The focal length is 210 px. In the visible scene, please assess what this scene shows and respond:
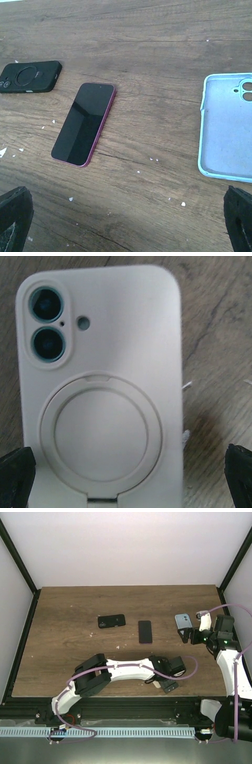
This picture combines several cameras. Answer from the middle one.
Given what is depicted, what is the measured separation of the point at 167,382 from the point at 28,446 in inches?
2.86

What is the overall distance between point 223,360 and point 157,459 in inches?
2.25

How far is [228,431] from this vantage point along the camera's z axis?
0.333 ft

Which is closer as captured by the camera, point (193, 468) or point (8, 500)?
point (8, 500)

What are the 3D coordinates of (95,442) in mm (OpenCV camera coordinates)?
(-14, 28, 95)

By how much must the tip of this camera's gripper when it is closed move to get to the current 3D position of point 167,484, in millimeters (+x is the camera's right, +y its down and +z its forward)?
(18, 12, 0)

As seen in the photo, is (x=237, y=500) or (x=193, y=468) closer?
(x=237, y=500)

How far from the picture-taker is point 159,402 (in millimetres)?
92

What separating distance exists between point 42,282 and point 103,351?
4.1 cm

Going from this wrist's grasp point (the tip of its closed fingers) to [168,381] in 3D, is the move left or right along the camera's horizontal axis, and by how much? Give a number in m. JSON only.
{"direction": "right", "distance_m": 0.018}

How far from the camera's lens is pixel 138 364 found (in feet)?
0.302

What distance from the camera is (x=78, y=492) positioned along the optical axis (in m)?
0.097

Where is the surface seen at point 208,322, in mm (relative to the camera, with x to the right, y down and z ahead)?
(40, -29, 99)

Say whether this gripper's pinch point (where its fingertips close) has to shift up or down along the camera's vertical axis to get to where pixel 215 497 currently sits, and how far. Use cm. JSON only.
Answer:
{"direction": "down", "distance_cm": 2.4}

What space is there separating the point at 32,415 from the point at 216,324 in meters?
0.098

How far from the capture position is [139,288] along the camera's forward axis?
0.089 meters

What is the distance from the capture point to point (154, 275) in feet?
0.290

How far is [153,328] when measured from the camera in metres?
0.090

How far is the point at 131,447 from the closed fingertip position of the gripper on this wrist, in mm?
5

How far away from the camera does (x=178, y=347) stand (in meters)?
0.091

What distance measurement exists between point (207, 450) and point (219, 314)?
0.067m

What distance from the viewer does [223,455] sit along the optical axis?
10.2cm

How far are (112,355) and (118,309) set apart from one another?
20 millimetres

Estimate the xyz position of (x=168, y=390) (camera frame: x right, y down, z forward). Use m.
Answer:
(0.019, 0.004, 0.092)
